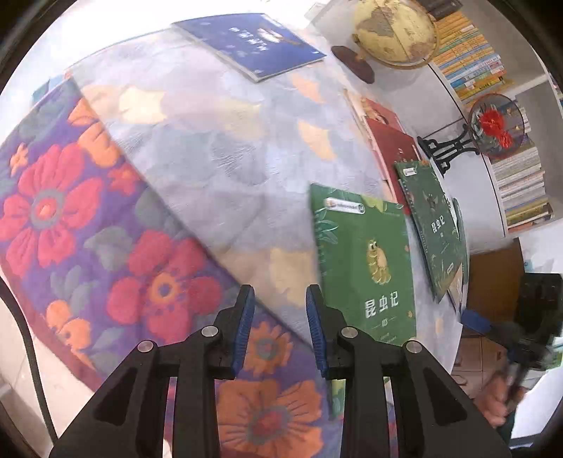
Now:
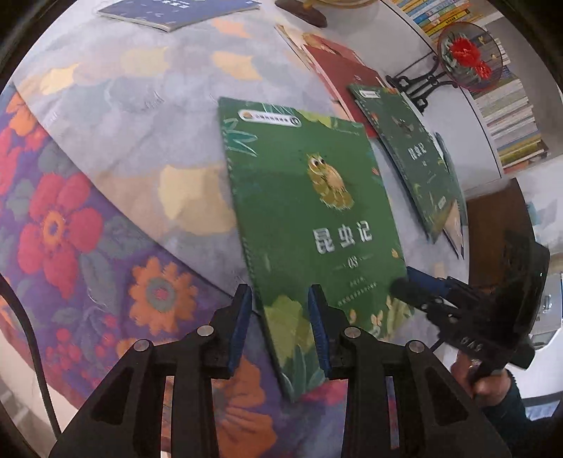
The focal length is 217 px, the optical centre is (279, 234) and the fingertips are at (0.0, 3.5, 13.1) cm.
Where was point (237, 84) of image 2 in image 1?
[320, 164]
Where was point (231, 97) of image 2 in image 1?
[319, 183]
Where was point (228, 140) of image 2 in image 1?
[320, 229]
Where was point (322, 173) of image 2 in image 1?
[375, 255]
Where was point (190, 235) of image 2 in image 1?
[292, 305]
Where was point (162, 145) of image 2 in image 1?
[270, 225]
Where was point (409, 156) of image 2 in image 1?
[431, 230]
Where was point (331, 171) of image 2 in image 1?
[380, 253]
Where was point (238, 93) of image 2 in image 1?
[321, 176]
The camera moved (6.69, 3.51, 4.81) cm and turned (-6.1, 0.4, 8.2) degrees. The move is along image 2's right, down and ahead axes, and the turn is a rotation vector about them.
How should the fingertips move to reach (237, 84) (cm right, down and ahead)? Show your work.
Same point in image 1: (320, 164)
Lens distortion: too large to triangulate
Depth by eye ≈ 15.9 cm
Right of the camera ≈ -3.7 cm
Down from the camera ≈ -13.6 cm
Offset = (right, down, depth) - fingertips = (-3.7, -13.6, 15.9) - (0.0, 3.5, 13.1) = (-3.7, -17.1, 2.8) cm
Would the fingertips close on that exact spot? no
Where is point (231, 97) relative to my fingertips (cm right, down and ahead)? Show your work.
Same point in image 1: (319, 183)
Lens distortion: too large to triangulate
Depth by eye ≈ 15.3 cm
Right of the camera ≈ -4.0 cm
Down from the camera ≈ -11.6 cm
Offset = (right, down, depth) - fingertips = (-4.0, -11.6, 15.3) - (0.0, 3.5, 13.1) = (-4.0, -15.1, 2.2) cm
Would the fingertips close on that exact spot? no
